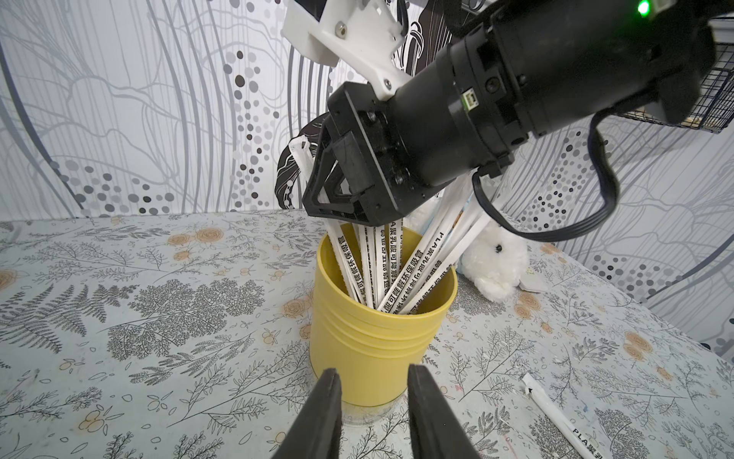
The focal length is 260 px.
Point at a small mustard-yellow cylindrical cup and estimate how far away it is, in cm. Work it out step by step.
Pixel: (368, 343)
Endpoints: (312, 313), (429, 342)
Size in the image = √((429 − 312)² + (342 − 313)²) = 121 px
Physical size ≈ 9.1 cm
Distance = focal length × physical size ÷ size in the image = 260 × 9.1 ÷ 121 = 19.6 cm
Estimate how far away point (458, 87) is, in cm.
11.6
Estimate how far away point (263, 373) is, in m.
0.27
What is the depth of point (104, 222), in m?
0.40
